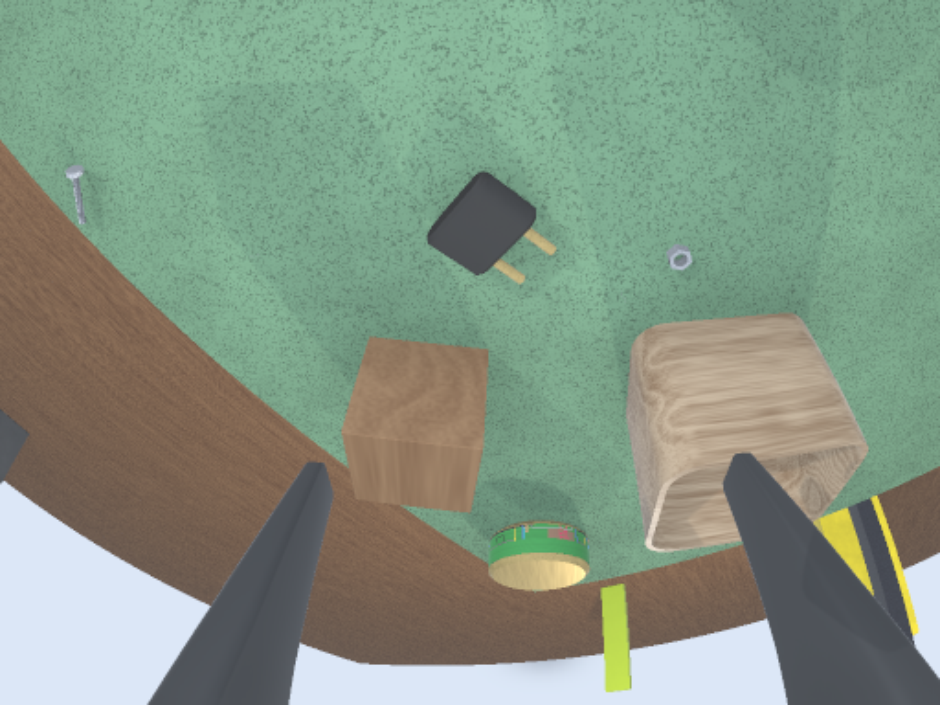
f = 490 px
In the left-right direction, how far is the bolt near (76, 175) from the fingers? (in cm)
left 20 centimetres
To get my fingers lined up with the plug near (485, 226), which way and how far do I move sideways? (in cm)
left 1 centimetre
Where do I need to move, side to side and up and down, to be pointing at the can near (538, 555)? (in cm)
right 3 centimetres, down 23 centimetres
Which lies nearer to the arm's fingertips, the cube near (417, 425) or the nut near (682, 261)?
the cube
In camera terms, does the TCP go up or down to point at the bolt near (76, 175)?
up
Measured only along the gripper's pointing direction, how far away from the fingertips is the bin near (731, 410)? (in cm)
7 centimetres
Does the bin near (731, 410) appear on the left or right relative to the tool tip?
right
